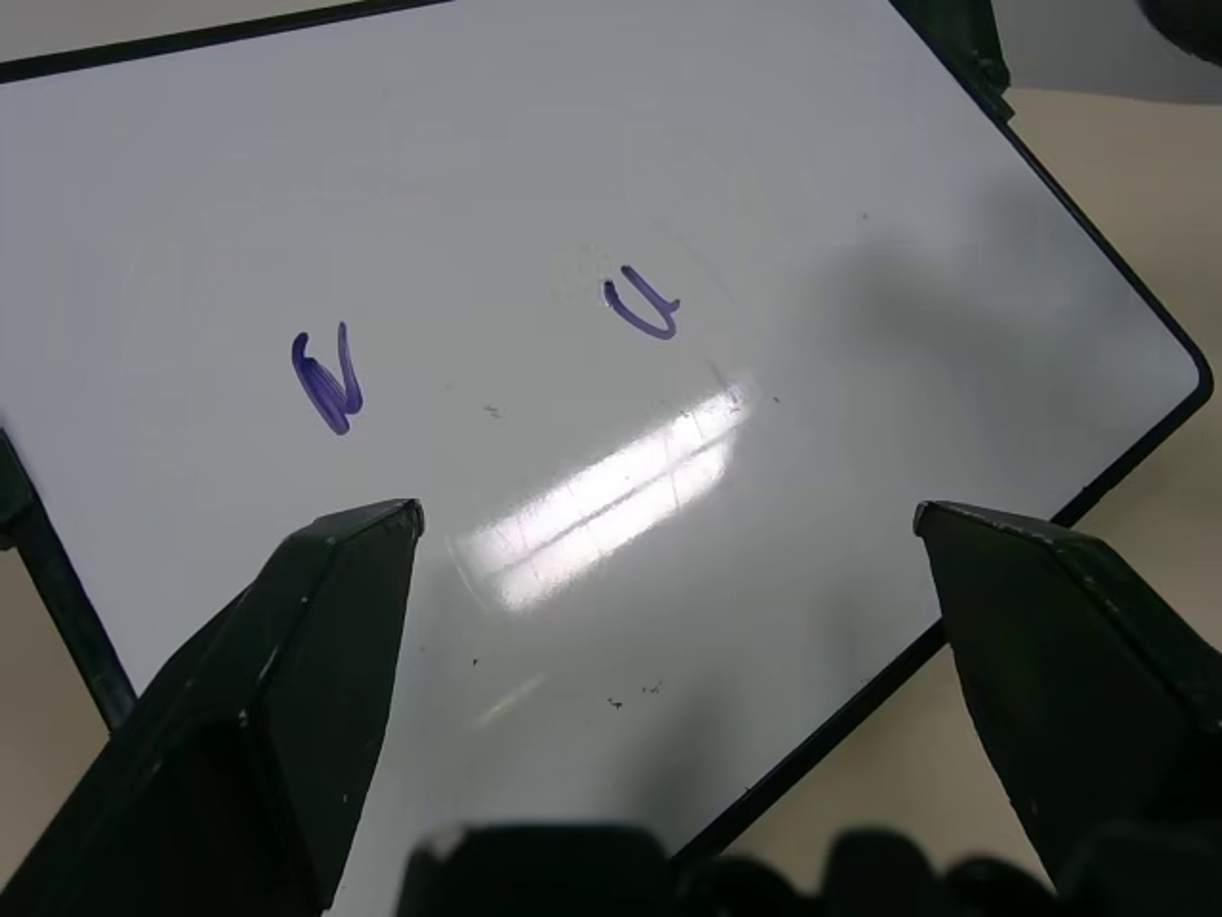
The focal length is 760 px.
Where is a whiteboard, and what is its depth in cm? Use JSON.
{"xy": [673, 558], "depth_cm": 15.3}
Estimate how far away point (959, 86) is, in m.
0.247
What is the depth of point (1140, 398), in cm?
21.4
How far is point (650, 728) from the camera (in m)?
0.138
